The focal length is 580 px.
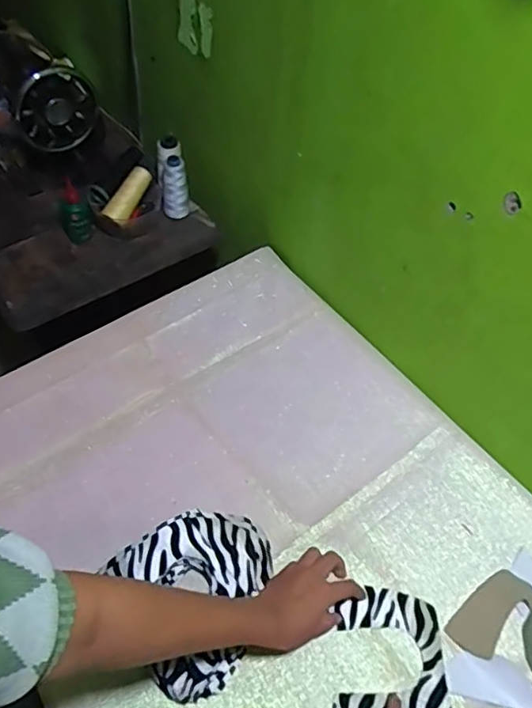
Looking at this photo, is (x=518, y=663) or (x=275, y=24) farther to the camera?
(x=275, y=24)

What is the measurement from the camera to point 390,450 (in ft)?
2.606

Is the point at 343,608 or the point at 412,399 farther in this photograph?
the point at 412,399

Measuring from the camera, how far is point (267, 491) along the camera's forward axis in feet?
2.439

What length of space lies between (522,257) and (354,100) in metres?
0.295

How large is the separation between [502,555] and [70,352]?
638 millimetres

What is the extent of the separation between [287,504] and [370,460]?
0.132 meters

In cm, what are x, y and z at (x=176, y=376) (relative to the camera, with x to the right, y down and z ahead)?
(-12.9, 3.3, 83.8)

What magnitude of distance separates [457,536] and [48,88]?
0.894 meters

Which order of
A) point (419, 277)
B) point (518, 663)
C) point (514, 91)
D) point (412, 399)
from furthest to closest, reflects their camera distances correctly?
point (412, 399), point (419, 277), point (518, 663), point (514, 91)

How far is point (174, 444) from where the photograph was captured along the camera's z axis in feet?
2.535

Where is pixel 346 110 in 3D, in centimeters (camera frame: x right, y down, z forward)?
(10.5, -31.8, 75.0)

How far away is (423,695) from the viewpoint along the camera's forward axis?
2.007 ft

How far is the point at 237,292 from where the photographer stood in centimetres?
95.2

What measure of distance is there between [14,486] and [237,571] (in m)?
0.308

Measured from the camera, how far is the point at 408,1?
59.7 centimetres

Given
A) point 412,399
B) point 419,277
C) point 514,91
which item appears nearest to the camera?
point 514,91

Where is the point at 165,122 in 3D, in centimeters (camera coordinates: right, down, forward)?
(-20.2, -46.7, 115.6)

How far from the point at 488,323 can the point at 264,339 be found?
33.8cm

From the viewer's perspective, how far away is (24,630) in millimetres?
320

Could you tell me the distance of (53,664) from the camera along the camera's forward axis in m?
0.353

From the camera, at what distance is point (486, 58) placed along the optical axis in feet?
1.775

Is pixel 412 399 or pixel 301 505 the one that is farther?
pixel 412 399
